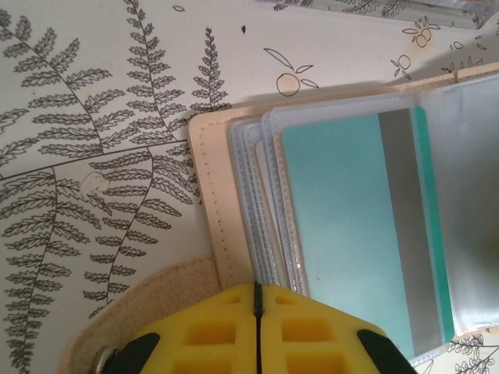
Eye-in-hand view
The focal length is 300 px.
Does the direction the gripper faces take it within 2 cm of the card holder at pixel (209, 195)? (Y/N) N
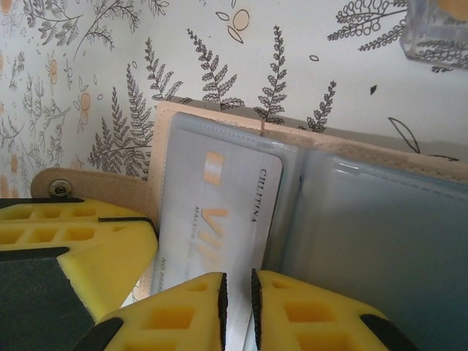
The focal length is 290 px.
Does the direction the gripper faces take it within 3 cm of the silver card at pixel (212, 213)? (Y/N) Y
